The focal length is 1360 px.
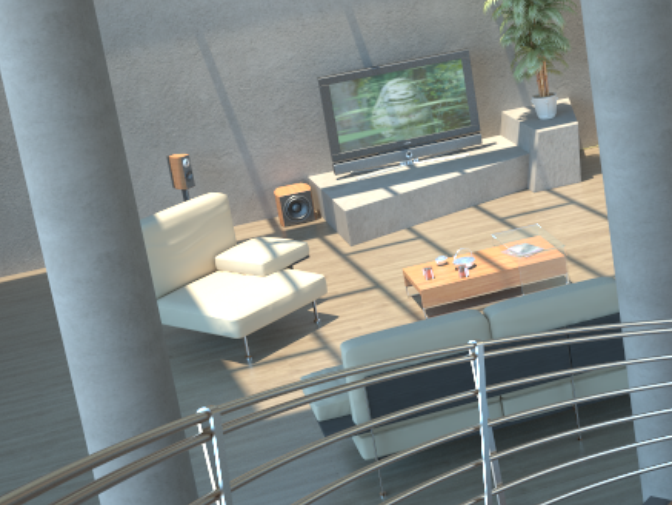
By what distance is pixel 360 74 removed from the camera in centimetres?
1358

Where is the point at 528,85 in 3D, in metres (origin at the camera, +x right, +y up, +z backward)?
(2.05, 1.78, -14.37)

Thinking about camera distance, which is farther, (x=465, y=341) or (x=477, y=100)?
(x=477, y=100)

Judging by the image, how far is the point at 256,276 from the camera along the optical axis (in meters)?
11.1

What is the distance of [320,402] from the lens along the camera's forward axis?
8.20m

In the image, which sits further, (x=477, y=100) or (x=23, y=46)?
(x=477, y=100)

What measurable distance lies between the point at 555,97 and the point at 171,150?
12.8 ft

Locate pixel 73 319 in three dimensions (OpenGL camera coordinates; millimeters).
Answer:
(-995, -249, -5368)

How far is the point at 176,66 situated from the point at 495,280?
180 inches

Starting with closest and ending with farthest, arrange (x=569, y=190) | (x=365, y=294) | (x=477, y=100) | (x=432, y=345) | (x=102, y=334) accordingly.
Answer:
(x=102, y=334)
(x=432, y=345)
(x=365, y=294)
(x=569, y=190)
(x=477, y=100)

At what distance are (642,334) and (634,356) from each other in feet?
2.06

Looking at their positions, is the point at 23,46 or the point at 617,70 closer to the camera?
the point at 23,46

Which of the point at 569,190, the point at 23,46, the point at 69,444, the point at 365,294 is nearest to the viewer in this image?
the point at 23,46

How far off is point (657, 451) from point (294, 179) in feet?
27.8

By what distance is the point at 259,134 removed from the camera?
45.8 ft

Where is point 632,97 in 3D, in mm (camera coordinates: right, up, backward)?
(1228, 637, -5541)

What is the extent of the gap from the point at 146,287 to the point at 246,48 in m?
8.55

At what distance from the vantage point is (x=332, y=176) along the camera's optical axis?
552 inches

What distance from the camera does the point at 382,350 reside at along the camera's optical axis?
26.0 feet

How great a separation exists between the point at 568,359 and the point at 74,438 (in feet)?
11.9

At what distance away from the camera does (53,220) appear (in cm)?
524

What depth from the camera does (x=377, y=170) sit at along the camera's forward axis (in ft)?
45.8

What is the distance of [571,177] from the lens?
13.5 meters
